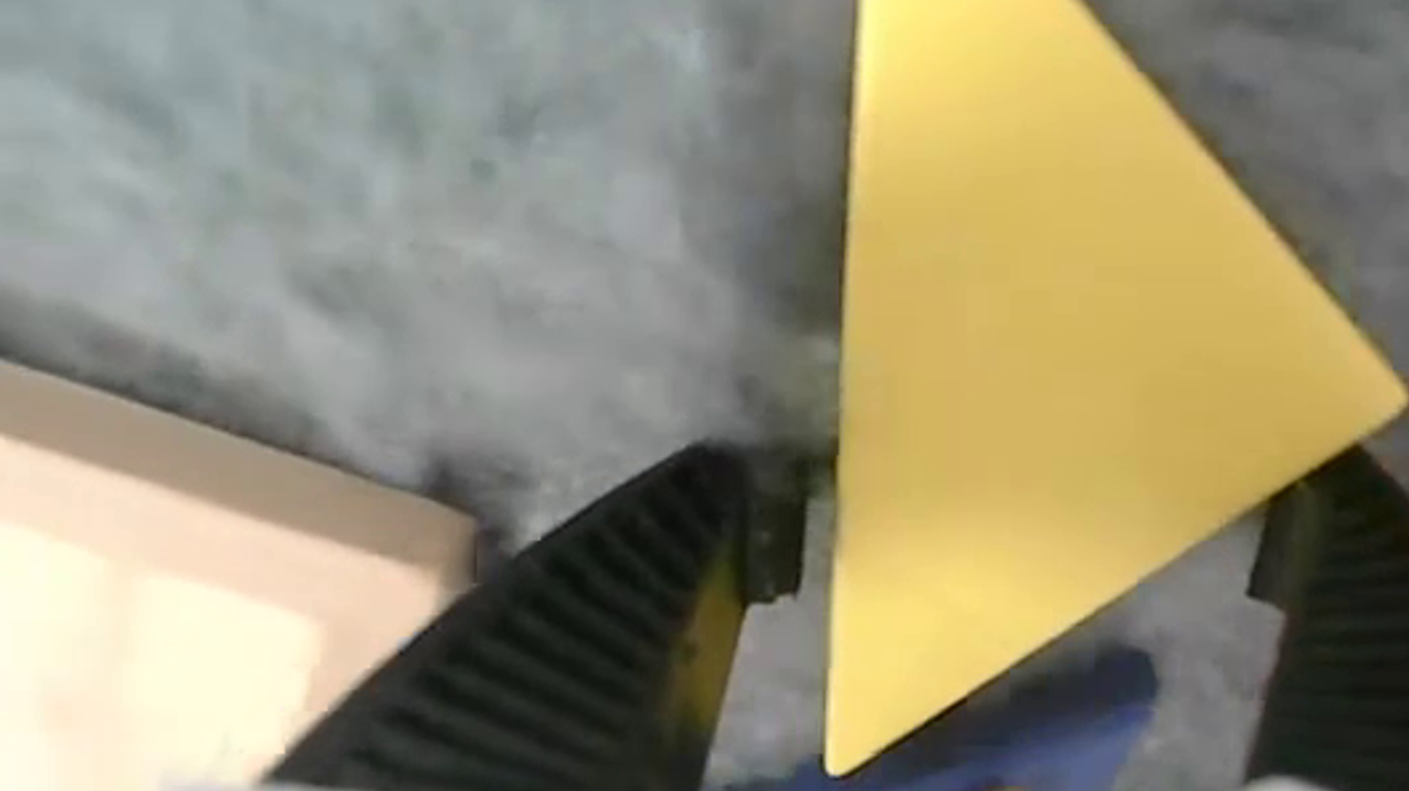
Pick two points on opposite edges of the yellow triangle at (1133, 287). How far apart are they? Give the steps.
True size: about 3.9 cm
Edge pixels: (845, 275), (1324, 295)
Apparent size = sqrt((1324 - 845)^2 + (295 - 275)^2) = 479 px
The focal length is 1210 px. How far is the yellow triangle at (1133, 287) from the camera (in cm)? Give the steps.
Depth = focal length * true size / apparent size = 1210 * 3.9 / 479 = 9.9 cm
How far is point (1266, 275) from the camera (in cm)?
9.9
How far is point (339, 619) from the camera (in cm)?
11.3
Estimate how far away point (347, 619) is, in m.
0.11
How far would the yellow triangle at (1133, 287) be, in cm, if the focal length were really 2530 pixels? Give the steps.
Depth = focal length * true size / apparent size = 2530 * 3.9 / 479 = 20.6 cm
